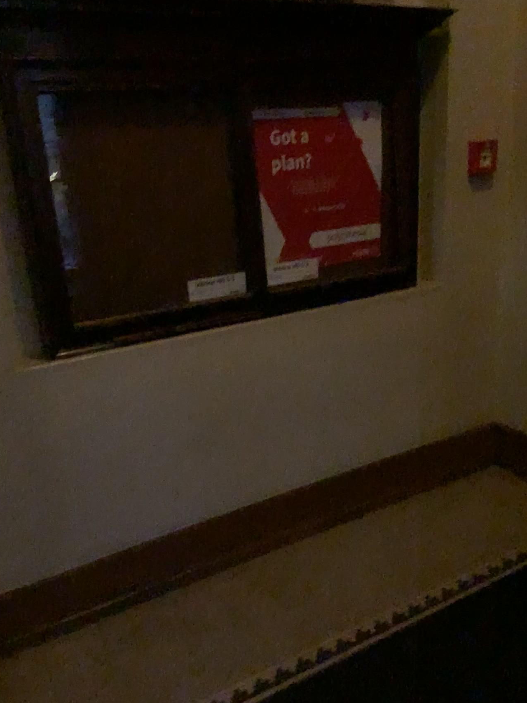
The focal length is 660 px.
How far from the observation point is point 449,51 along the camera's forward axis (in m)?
2.67

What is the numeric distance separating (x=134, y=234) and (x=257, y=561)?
1377 mm

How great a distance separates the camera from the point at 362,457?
292cm

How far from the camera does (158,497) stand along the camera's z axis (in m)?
2.42

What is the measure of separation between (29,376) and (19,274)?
0.34 m

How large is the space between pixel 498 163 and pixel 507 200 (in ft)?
0.59

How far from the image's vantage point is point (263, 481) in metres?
2.67

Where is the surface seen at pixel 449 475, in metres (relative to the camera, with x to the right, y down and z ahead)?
(0.90, 0.60, 3.20)

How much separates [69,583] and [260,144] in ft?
5.68

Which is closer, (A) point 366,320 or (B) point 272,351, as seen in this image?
(B) point 272,351

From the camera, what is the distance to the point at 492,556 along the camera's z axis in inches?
102

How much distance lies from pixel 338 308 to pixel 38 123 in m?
1.31

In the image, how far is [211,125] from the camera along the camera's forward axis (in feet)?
7.69

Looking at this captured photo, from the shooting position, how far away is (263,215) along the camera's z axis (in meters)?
2.51

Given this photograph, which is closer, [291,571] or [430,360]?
[291,571]

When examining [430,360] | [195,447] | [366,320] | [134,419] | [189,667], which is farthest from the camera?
[430,360]

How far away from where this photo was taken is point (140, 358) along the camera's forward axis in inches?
89.3

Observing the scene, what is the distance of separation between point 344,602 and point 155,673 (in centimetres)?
71

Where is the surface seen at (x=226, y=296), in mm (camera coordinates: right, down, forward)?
(-137, -207, 2445)

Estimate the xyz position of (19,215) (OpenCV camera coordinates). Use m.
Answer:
(-0.78, -0.44, 2.09)

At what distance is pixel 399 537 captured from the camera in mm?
2762

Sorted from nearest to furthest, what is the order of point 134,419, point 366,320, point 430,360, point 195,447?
point 134,419 → point 195,447 → point 366,320 → point 430,360

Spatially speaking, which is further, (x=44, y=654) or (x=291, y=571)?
(x=291, y=571)
